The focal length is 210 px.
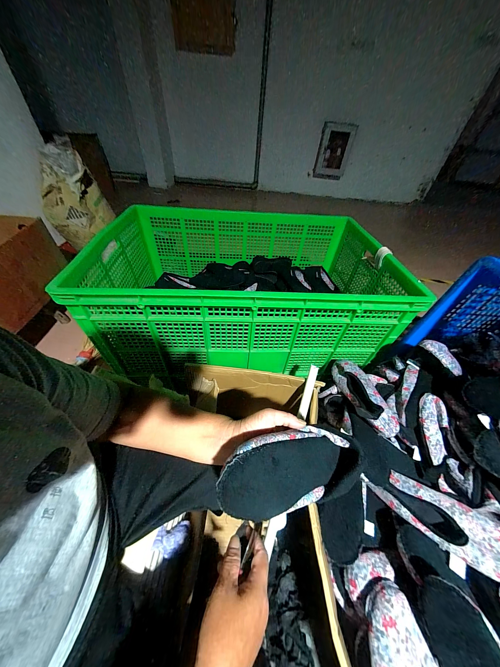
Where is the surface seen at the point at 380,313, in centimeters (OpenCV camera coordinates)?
(39.4, -6.1, 64.7)

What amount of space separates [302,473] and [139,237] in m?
1.173

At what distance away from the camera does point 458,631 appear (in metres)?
0.327

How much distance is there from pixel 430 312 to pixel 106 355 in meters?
1.020

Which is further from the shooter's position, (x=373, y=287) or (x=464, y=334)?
(x=373, y=287)

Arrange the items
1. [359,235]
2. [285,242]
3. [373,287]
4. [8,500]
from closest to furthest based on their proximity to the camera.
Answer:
[8,500], [373,287], [359,235], [285,242]

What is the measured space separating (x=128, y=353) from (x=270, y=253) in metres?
0.844

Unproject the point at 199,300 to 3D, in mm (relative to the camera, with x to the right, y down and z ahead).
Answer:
(-135, -87, 574)

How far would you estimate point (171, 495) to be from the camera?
1.118 ft

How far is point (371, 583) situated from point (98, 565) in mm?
482

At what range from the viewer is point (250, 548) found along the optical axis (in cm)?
29.3

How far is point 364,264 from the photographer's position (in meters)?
0.941

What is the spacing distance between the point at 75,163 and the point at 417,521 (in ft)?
6.539

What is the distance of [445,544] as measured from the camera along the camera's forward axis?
1.349 ft

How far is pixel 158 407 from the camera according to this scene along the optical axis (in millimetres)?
352

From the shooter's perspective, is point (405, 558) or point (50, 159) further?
point (50, 159)

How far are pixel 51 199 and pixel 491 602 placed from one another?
2.197 m

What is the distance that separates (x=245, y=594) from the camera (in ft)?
0.788

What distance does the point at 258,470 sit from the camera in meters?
0.254

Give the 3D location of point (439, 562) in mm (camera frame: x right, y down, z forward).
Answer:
(363, 438, 411)

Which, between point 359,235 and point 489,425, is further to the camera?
point 359,235

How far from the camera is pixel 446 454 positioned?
21.05 inches

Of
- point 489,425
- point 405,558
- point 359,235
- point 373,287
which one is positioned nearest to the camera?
point 405,558
